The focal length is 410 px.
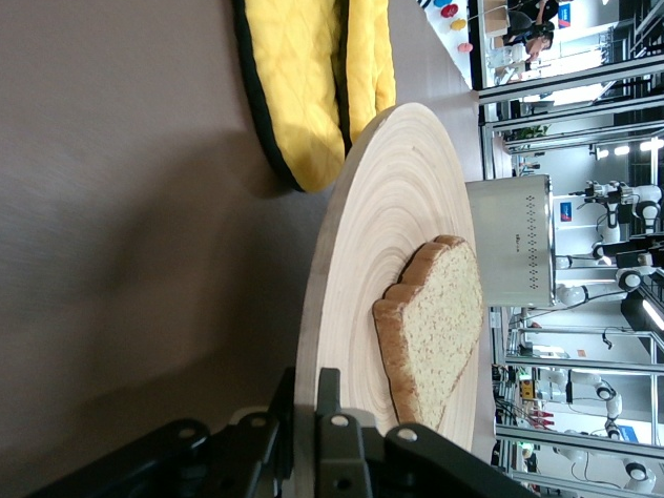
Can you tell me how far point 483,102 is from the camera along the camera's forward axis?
4.321ft

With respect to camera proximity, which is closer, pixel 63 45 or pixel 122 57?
pixel 63 45

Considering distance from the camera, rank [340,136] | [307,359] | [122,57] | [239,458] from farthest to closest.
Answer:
[340,136]
[122,57]
[307,359]
[239,458]

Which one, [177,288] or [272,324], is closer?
[177,288]

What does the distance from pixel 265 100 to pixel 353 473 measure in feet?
0.63

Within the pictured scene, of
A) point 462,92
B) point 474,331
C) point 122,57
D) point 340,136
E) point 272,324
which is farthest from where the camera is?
point 462,92

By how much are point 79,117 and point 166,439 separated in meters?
0.11

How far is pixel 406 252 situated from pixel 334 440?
18.5 cm

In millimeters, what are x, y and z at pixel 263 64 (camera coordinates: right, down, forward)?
(-37, -99, 220)

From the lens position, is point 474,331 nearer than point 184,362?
No

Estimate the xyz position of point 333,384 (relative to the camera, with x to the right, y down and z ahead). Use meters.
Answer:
(0.001, 0.049, 0.147)

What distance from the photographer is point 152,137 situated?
170mm

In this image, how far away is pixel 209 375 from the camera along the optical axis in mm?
192

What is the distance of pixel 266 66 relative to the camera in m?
0.22

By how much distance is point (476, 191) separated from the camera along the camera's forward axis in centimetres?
76.7

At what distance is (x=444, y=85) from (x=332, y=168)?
0.66 metres

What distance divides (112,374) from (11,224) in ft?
0.20

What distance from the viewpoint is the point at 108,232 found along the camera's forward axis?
150mm

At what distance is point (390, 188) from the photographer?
0.773ft

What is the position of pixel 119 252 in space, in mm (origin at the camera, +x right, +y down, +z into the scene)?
(-80, 1, 154)

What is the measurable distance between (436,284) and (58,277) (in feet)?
0.72

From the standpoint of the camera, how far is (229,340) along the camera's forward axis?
206 mm

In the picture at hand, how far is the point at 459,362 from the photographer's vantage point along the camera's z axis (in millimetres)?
320
